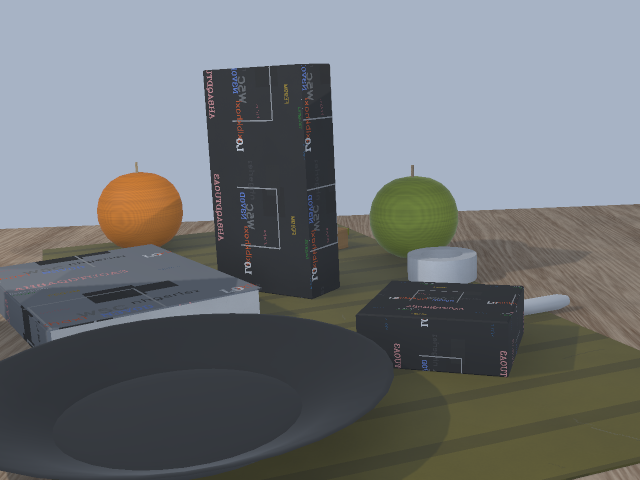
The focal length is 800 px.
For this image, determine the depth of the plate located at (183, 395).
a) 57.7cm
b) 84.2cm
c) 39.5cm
c) 39.5cm
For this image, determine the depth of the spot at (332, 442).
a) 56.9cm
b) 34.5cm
b) 34.5cm
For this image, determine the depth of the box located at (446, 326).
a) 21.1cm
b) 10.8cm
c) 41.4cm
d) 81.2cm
c) 41.4cm
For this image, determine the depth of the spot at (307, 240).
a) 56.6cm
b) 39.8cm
a) 56.6cm
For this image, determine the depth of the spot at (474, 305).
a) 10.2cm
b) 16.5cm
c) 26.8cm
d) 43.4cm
d) 43.4cm
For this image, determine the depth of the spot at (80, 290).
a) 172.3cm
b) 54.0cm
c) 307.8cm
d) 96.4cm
b) 54.0cm
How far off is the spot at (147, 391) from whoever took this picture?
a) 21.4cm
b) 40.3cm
b) 40.3cm
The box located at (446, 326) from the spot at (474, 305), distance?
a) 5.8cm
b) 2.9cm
b) 2.9cm
